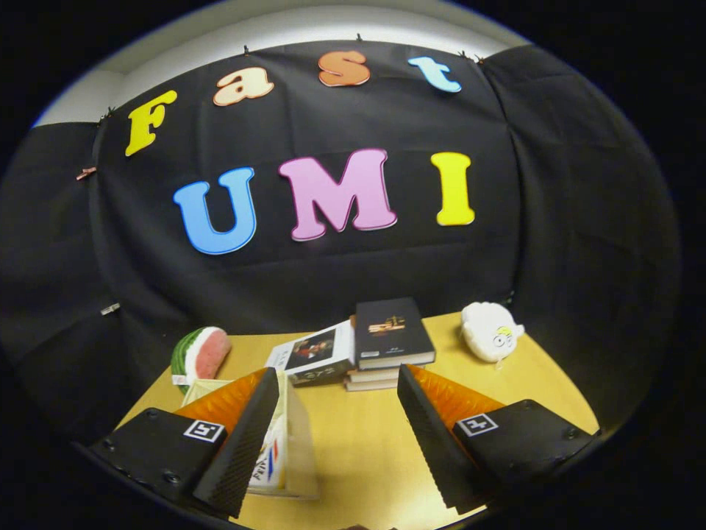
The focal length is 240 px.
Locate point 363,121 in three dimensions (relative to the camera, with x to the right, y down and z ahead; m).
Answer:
(0.046, -0.568, 0.698)

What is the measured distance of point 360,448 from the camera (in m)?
0.326

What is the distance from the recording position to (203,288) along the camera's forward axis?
804 mm

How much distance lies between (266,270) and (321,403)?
550mm

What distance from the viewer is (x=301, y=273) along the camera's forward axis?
2.733 ft

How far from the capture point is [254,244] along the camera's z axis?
0.792 meters

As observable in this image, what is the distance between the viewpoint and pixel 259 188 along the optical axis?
74.0 cm

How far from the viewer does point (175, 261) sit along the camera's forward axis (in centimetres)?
76.2

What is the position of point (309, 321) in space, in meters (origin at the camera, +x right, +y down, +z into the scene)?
(-0.166, 0.246, 0.886)

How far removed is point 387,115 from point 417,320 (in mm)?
777

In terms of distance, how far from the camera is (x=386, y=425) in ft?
1.246

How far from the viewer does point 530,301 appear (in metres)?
0.864

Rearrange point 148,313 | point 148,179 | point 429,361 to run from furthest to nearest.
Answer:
point 148,313 > point 148,179 > point 429,361

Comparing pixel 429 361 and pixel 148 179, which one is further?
pixel 148 179

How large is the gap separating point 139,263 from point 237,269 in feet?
1.596

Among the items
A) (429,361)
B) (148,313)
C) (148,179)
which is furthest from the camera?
(148,313)

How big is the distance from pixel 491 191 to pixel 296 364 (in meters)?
0.956

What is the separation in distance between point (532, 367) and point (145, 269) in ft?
4.539

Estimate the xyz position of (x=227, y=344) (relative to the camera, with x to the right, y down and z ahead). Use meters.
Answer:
(-0.408, 0.298, 0.672)

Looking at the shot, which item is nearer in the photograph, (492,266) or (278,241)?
(278,241)

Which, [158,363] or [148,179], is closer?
[148,179]

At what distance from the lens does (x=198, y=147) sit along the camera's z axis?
66.5 cm

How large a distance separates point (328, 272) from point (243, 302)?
357 millimetres
